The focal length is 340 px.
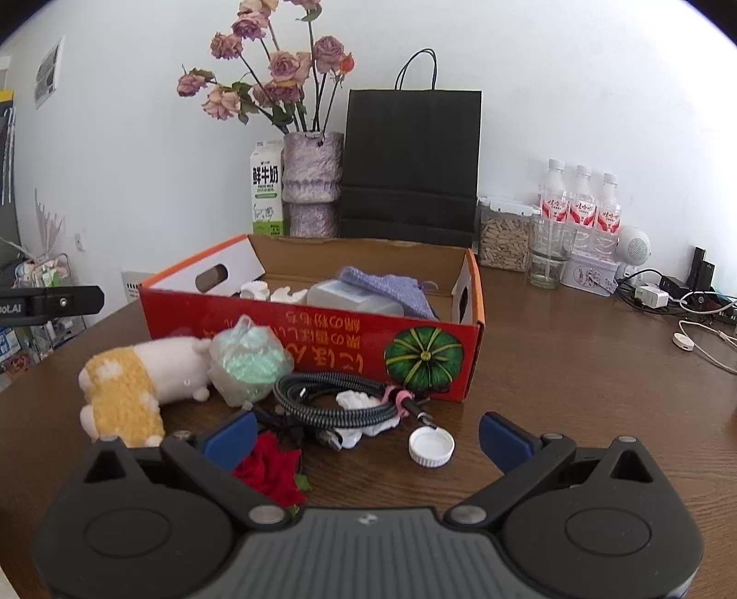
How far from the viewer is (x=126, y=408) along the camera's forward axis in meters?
0.17

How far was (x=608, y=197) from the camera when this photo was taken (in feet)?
1.70

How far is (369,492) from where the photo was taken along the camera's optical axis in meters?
0.19

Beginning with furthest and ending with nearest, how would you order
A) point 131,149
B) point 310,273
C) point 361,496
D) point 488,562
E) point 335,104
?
point 131,149 > point 335,104 > point 310,273 > point 361,496 > point 488,562

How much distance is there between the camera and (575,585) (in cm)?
3.3

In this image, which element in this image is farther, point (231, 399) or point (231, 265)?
point (231, 265)

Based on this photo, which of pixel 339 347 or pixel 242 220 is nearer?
pixel 339 347

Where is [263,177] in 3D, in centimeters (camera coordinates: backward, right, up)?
(-65.6, -22.6, 33.2)

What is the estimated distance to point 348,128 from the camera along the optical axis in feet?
1.83

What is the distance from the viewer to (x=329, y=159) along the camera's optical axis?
598 millimetres

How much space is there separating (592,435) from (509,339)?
158 millimetres

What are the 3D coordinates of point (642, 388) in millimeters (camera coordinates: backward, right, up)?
(-273, 289, -58)

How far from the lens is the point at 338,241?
17.84 inches

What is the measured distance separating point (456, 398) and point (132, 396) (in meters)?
0.24

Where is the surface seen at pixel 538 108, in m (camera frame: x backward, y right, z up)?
(-0.513, 0.337, 0.447)

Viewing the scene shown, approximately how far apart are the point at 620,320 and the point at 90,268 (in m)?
1.82

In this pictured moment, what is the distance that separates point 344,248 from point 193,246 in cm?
69.2

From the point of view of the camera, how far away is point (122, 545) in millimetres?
38

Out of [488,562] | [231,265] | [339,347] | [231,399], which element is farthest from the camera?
[231,265]

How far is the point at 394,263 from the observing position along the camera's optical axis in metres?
0.45

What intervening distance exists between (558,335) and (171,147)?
107.2cm

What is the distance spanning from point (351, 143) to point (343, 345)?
0.47 metres

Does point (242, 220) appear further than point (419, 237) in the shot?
Yes
